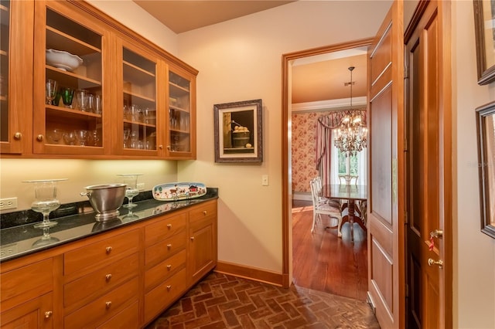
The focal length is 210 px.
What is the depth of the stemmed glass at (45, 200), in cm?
138.9
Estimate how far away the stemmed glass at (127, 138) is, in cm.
190.0
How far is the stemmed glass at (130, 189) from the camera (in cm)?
204.1
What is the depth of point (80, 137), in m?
1.628
